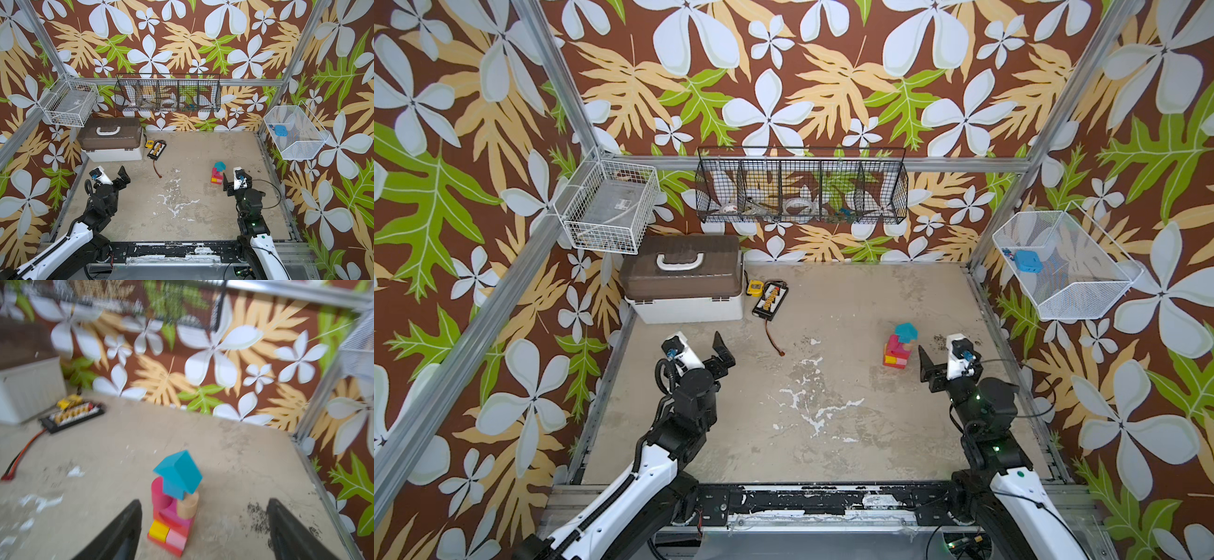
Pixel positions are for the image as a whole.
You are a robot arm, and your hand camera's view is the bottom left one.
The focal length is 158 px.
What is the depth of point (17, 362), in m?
0.37
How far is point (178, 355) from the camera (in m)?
0.54
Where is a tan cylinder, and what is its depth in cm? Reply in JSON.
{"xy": [187, 505], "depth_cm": 20.3}
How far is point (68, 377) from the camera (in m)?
0.65
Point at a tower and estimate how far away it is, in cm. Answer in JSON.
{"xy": [172, 524], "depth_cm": 23.2}
